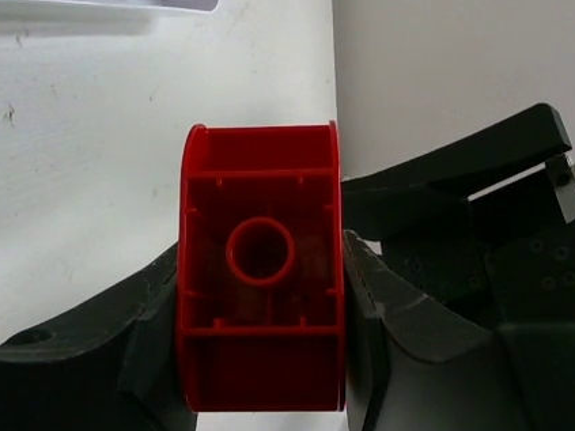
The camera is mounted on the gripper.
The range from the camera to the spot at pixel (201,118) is 39.8 centimeters.
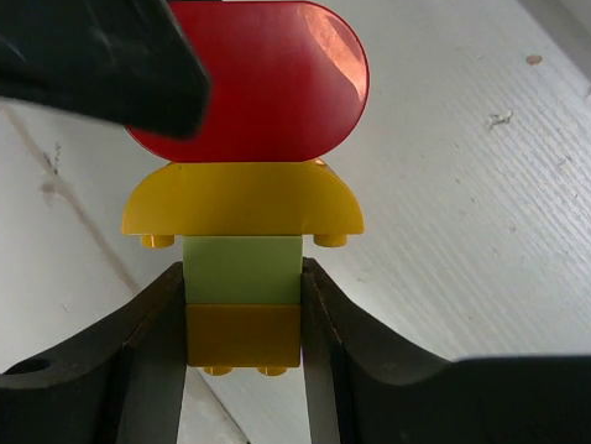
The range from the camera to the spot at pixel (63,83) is 7.5 centimeters.
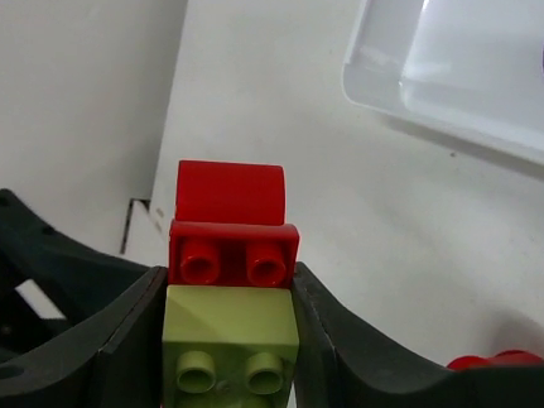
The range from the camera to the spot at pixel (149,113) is 70.6 centimeters.
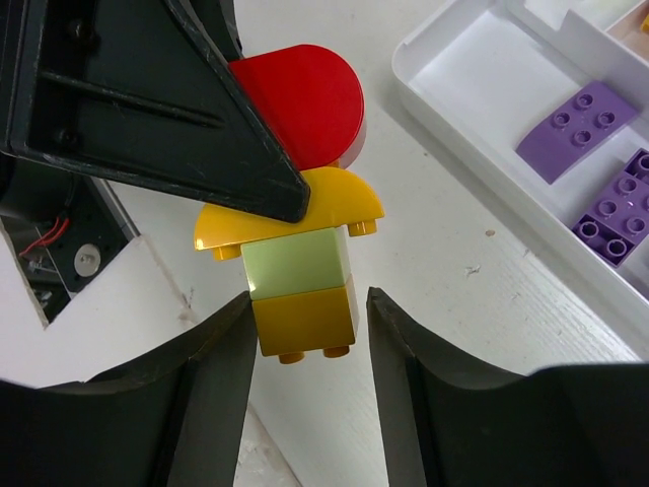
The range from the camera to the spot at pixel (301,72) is 12.3 centimeters.
